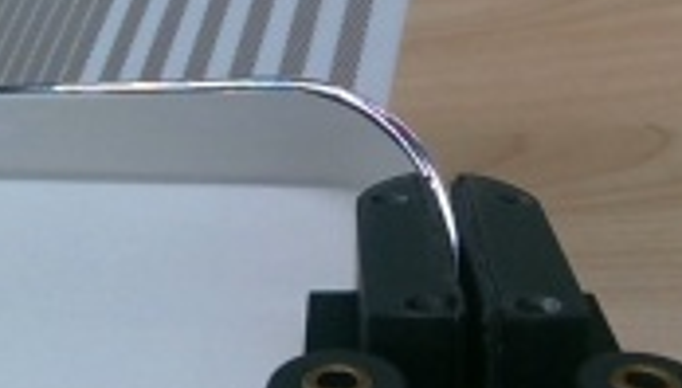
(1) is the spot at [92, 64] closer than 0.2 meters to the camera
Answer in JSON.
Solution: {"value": false}
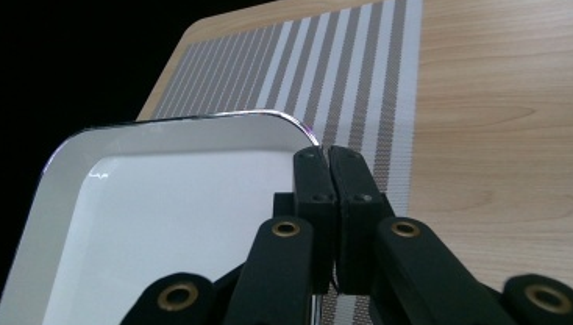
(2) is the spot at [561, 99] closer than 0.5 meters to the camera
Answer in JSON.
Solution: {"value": true}
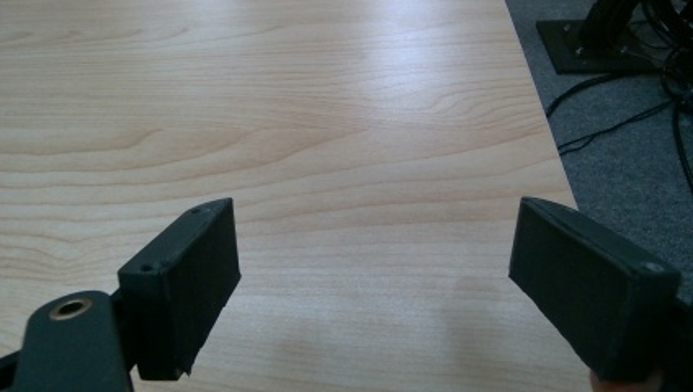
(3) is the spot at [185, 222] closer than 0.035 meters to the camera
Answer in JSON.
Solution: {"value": false}
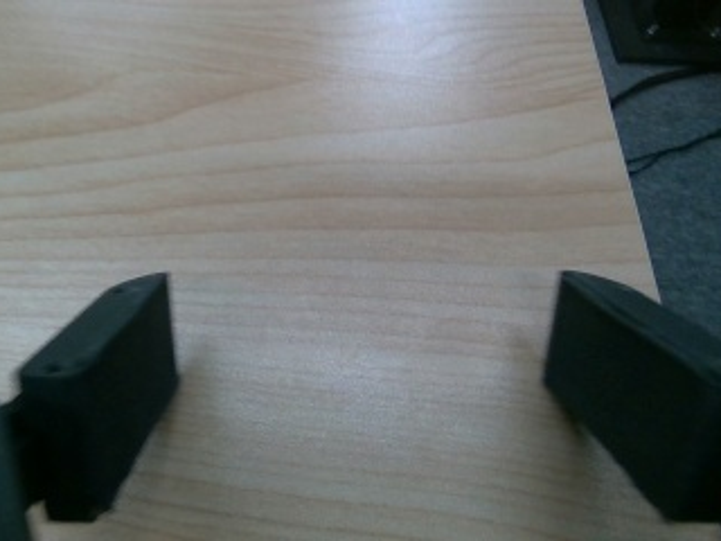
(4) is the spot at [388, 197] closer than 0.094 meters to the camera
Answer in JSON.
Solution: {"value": false}
